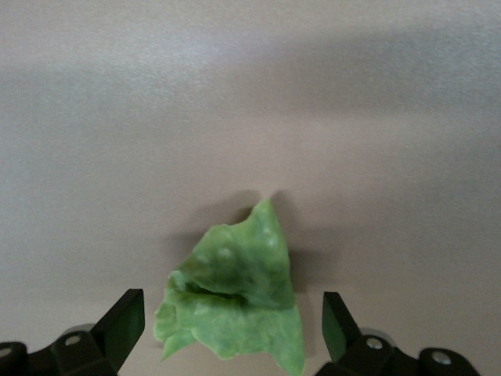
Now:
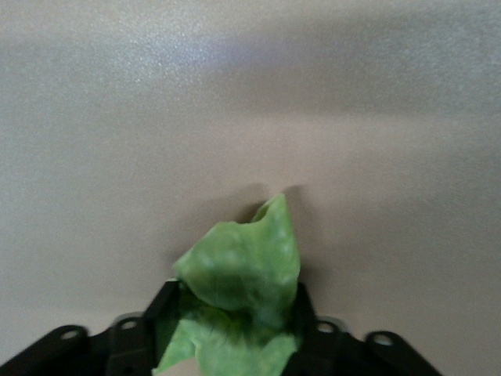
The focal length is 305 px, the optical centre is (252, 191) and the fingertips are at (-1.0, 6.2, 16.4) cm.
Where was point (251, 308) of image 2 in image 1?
[247, 291]
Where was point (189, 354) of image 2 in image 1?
[191, 340]
